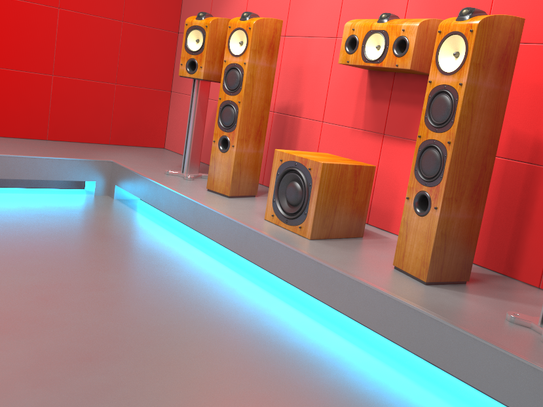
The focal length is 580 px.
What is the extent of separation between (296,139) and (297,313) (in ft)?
4.98

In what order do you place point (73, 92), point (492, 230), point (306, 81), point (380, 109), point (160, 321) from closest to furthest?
1. point (160, 321)
2. point (492, 230)
3. point (380, 109)
4. point (306, 81)
5. point (73, 92)

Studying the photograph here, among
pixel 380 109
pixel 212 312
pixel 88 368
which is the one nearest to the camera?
pixel 88 368

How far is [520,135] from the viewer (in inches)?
97.7

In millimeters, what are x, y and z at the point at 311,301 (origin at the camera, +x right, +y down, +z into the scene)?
(178, 435, 2593)

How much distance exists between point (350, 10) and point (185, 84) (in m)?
1.93

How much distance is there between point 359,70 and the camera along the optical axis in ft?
10.6

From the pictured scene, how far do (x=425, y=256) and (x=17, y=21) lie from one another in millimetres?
3468

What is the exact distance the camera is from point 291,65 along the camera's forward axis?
3.72m

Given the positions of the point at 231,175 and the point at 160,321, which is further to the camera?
the point at 231,175

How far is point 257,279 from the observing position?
2.77m

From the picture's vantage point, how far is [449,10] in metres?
2.77

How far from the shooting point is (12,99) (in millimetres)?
4294

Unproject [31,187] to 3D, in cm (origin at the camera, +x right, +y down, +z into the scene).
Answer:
(-162, -11, 394)

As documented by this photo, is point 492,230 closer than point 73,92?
Yes

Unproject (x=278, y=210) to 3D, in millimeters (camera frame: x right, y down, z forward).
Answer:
(35, 33, 2826)

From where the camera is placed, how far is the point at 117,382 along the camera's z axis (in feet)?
5.54

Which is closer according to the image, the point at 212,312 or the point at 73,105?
the point at 212,312

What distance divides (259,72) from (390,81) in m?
0.73

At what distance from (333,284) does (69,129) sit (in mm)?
3100

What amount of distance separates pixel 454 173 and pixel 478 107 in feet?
0.85

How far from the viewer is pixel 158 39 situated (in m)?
4.84

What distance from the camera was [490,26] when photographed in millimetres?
2060
